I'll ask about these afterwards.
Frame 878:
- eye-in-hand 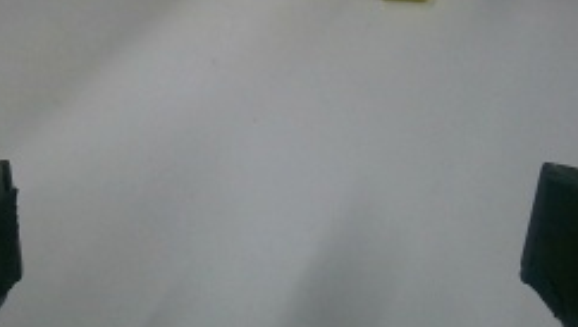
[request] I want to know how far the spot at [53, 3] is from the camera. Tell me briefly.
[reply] It's roughly 19.2 cm from the lens.
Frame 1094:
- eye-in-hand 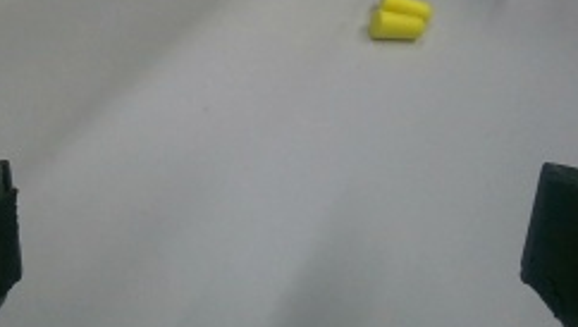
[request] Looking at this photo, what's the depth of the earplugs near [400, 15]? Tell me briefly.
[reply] 24.0 cm.
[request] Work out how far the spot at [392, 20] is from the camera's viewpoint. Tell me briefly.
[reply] Estimated at 23.6 cm.
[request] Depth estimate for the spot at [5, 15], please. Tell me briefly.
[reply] About 20.4 cm.
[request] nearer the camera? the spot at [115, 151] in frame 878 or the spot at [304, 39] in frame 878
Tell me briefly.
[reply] The spot at [115, 151] in frame 878, it seems.
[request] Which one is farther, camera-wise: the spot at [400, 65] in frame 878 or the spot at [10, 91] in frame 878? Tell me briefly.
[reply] The spot at [400, 65] in frame 878 is further.
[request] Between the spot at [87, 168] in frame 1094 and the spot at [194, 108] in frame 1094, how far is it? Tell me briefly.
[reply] I get 4.7 cm.
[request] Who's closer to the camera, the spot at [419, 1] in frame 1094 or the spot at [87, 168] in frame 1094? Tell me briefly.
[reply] Closer: the spot at [87, 168] in frame 1094
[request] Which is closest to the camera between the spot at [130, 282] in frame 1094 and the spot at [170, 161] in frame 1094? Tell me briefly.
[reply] The spot at [130, 282] in frame 1094 is closest.
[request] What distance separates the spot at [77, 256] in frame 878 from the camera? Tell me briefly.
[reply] Somewhere near 13.5 cm.
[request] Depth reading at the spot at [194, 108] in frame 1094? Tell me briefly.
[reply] Looks like 19.2 cm.
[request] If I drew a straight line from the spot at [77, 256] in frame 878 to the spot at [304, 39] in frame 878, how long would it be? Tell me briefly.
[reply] ~12.3 cm
